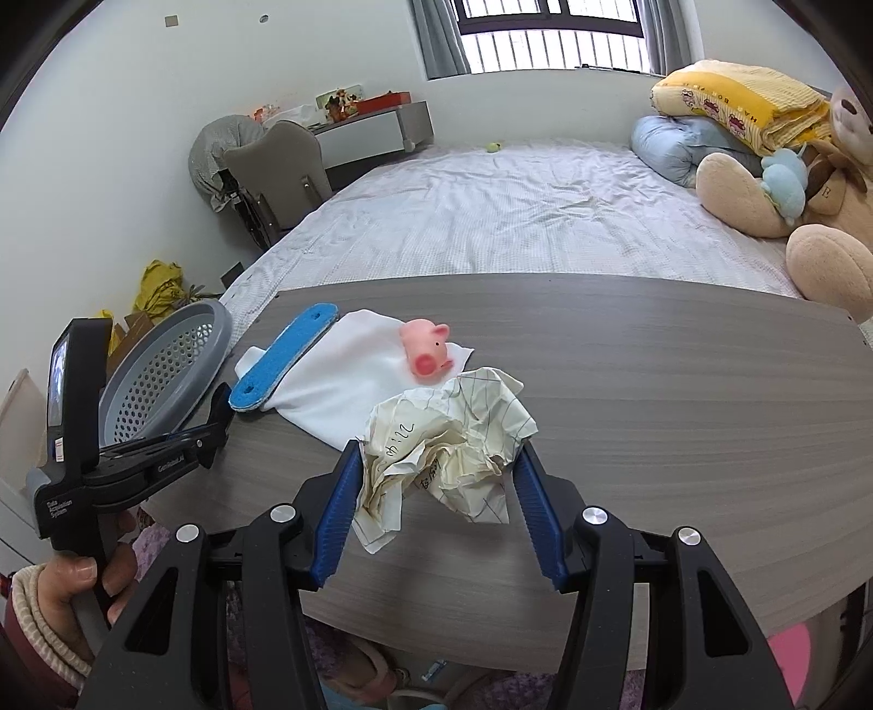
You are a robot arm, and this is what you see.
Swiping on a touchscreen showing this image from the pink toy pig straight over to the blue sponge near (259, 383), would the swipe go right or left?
left
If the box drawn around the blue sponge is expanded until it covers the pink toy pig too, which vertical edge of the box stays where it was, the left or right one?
left
